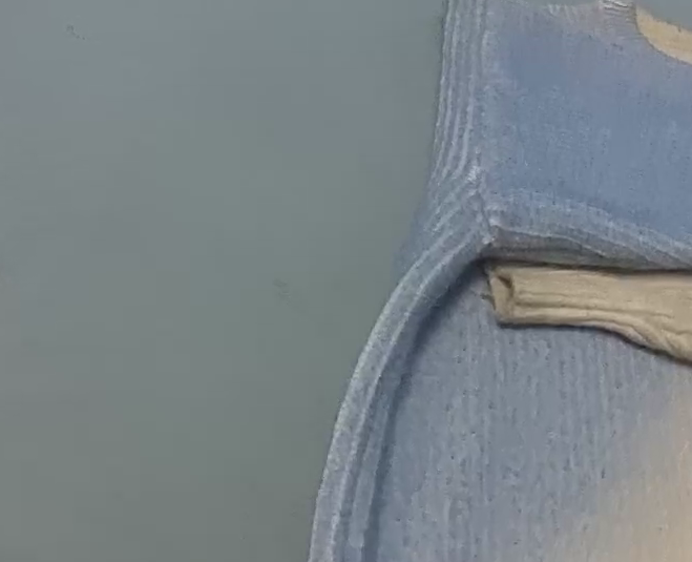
### How far would I have to move to get from point column 615, row 131 to point column 20, row 105 in a straight line?
(A) 88.3 cm
(B) 190.7 cm
(C) 40.9 cm
C

### Looking at this photo, what's the depth of point column 615, row 131?
(A) 59.8 cm
(B) 91.2 cm
(C) 139.1 cm
(D) 39.2 cm
D

### How far from the camera would you say point column 20, row 105 is?
(A) 42.2 cm
(B) 70.2 cm
A

### Work out how far point column 690, row 544 is from point column 368, row 490.
(A) 15.6 cm
(B) 24.2 cm
(C) 58.6 cm
(D) 37.7 cm
A

### What's the depth to point column 223, row 73?
(A) 42.9 cm
(B) 85.0 cm
A

